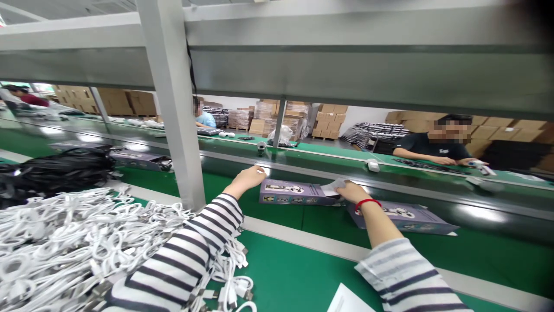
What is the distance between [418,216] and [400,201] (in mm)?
271

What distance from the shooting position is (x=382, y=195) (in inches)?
22.60

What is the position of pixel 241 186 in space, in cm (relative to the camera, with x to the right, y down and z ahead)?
(-7.8, 9.0, 30.1)

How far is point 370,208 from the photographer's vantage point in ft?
0.927

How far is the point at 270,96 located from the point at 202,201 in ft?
3.063

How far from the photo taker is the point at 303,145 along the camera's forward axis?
1.239 m

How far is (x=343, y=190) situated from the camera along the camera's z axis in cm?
36.2

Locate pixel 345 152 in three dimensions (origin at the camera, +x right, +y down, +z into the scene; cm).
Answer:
(59.0, -4.3, 116.2)

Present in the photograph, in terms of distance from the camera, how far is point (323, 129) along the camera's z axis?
5409 mm

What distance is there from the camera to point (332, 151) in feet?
3.722

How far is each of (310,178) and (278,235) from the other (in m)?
0.610

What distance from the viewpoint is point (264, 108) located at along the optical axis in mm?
5606

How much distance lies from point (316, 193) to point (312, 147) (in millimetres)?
838

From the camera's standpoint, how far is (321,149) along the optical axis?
3.719ft

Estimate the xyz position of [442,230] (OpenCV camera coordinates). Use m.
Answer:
(0.435, 0.260, 0.355)

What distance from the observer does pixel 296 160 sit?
3.209 feet
